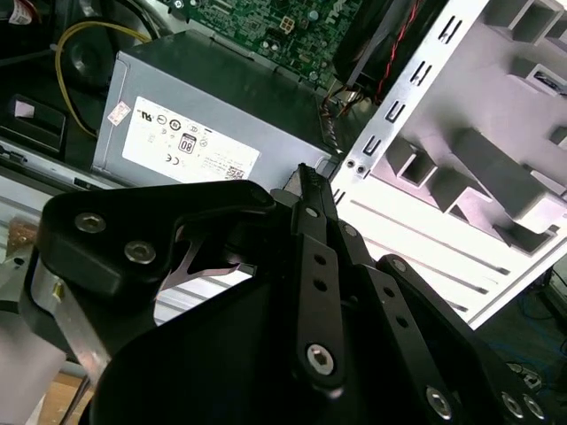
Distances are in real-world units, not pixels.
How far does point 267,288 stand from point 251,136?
140 millimetres

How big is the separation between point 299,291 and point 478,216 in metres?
0.40

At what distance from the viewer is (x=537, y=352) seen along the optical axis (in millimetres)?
1757

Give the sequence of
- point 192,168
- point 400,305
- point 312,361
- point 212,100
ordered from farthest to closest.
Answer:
point 192,168, point 212,100, point 400,305, point 312,361

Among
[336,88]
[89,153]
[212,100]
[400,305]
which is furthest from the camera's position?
[336,88]

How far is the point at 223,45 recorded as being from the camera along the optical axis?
32.1 centimetres

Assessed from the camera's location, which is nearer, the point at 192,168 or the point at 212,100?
the point at 212,100

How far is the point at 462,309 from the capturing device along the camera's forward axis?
50.0 cm

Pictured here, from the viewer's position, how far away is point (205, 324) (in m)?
0.07

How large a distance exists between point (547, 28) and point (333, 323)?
0.33 meters

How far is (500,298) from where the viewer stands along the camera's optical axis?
1.598 ft

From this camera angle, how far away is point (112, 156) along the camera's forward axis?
22.0cm

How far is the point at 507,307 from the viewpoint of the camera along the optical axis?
1582 mm

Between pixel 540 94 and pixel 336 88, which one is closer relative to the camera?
pixel 336 88

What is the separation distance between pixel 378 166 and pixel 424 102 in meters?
0.08

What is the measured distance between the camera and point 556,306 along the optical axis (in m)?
1.06

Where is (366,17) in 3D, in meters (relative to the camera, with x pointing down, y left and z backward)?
(-0.121, -0.052, -0.218)

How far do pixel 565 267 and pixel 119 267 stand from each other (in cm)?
166.0

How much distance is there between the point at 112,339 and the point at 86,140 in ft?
0.79

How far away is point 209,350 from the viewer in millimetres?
64

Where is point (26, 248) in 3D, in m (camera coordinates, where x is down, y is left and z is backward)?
(0.049, 0.333, -0.450)

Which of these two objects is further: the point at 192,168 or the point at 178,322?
the point at 192,168

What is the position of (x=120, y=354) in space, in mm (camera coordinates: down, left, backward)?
(23, 26, -56)
